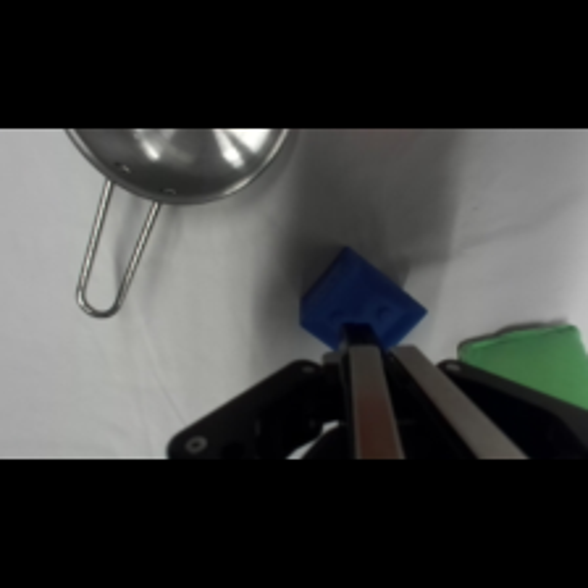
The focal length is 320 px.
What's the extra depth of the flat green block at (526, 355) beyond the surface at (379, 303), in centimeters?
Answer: My estimate is 4 centimeters.
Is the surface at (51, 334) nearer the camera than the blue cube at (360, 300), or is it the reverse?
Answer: I'd say the blue cube at (360, 300).
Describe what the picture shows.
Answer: A dark gripper reaches over a pale cloth surface toward a blue block, with a shiny metal vessel with a wire handle at upper left and a green item at lower right.
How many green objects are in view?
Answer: There is one green object.
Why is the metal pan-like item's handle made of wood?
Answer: It isn't wooden; the handle is a loop of shiny metal wire.
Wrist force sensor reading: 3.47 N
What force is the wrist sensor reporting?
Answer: The wrist force sensor reads 3.47 N.
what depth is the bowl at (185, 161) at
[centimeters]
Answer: Depth: 21 centimeters.
